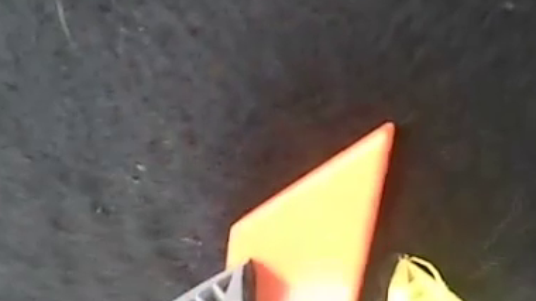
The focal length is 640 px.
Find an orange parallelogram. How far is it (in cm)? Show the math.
Pixel: (319, 240)
Endpoints: (228, 260), (361, 289)
Size in the image = √((361 - 228)² + (289 - 260)²) = 136 px
Real size ≈ 2.8 cm
Depth = focal length × real size / size in the image = 640 × 2.8 / 136 = 13.2 cm
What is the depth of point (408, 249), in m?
0.125
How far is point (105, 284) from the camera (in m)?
0.138
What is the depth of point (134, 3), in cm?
11.5
